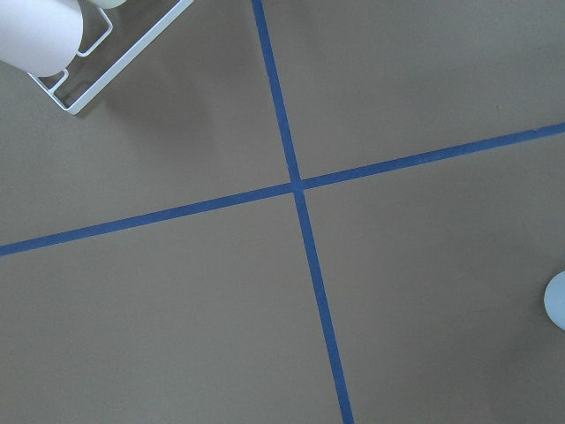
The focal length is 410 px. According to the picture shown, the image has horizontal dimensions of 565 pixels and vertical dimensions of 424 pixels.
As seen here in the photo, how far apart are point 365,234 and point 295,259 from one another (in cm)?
7.1

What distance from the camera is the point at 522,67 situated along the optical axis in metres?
0.395

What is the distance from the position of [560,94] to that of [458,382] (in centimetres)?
29.1

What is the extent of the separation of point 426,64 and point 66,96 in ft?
1.177

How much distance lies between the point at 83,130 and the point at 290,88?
21.2 centimetres

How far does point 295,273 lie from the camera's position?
394 millimetres

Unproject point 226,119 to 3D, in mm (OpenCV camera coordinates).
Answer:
(-56, -93, 405)

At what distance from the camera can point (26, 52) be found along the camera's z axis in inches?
11.96

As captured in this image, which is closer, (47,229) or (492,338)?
(492,338)

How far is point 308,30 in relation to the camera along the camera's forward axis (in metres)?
0.407

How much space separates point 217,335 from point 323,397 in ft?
0.380

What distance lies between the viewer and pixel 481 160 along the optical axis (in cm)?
39.2

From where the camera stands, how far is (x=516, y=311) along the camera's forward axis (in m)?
0.382

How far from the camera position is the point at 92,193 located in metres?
0.407

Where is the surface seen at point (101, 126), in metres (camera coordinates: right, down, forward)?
(-0.181, -0.088, 0.411)

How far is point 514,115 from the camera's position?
15.47 inches

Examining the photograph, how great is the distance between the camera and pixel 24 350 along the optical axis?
0.401 meters

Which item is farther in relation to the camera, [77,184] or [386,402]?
[77,184]

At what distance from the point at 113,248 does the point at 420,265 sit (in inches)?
11.71

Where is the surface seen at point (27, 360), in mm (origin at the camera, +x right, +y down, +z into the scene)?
(-250, 144, 400)
